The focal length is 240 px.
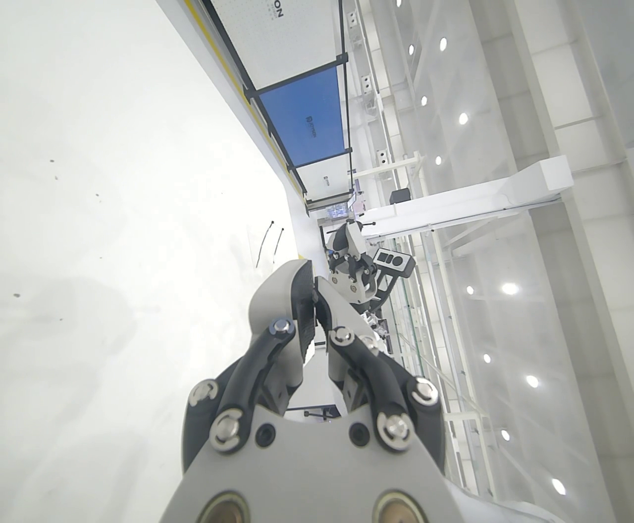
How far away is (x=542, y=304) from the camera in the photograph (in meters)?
2.784

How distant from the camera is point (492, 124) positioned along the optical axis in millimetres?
2970

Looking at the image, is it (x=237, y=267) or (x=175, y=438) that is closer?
(x=175, y=438)

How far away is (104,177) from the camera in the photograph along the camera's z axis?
177 mm

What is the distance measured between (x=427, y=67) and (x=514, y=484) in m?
7.325

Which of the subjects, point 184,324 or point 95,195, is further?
point 184,324

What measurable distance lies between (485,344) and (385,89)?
213.74 inches

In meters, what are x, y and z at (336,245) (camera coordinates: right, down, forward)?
(0.032, -0.041, 0.307)

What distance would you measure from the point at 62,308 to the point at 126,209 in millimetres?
95

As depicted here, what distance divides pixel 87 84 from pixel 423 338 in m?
6.121

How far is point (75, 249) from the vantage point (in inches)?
5.88

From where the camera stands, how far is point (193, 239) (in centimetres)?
27.1

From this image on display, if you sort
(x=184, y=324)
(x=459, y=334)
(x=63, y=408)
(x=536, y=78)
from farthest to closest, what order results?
(x=459, y=334) → (x=536, y=78) → (x=184, y=324) → (x=63, y=408)

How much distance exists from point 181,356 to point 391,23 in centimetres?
683.1

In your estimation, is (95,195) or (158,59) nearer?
(95,195)

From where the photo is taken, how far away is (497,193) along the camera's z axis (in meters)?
2.752

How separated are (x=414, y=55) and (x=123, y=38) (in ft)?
19.969

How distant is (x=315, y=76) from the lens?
6.112ft

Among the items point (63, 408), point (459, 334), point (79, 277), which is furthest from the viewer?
point (459, 334)

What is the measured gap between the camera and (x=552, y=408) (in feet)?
9.092

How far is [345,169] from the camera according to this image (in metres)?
3.346

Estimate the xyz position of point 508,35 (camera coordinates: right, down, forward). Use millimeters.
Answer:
(2322, -2861, 2498)

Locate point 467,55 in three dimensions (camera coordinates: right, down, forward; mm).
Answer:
(2199, -3157, 3098)
